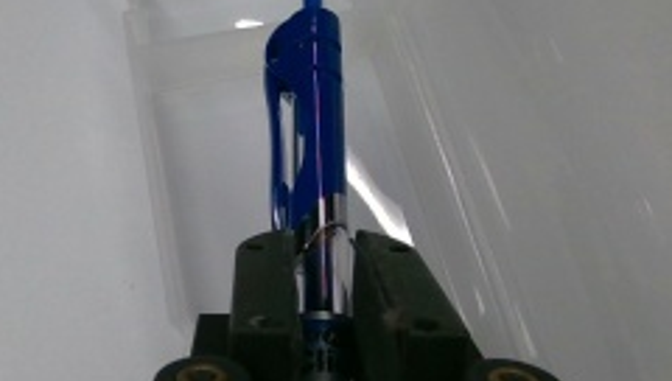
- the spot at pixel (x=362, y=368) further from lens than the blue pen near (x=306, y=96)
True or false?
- False
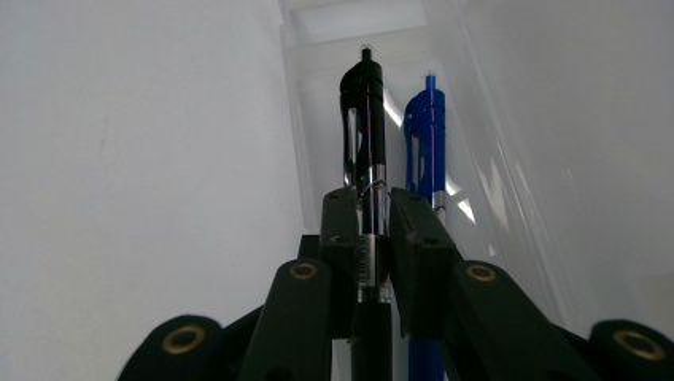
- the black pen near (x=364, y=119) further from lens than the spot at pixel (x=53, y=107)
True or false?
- False
